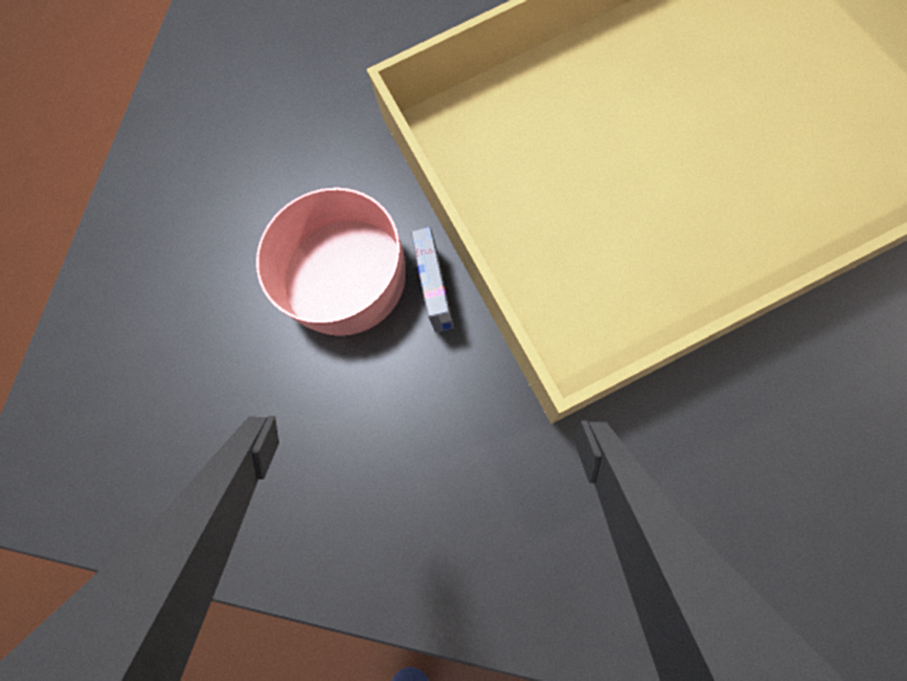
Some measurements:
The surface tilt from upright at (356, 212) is 6°.
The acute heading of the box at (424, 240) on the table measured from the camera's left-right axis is 78°.
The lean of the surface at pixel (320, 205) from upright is 2°.
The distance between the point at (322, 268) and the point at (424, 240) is 8.0 cm.
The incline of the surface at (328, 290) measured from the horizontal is 0°.
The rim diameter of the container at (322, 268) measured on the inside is 8.6 cm.
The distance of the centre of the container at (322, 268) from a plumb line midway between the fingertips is 14.1 cm.
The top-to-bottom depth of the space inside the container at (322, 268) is 3.5 cm.
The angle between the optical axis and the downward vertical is 17°.
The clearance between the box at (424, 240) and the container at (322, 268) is 0.8 cm.
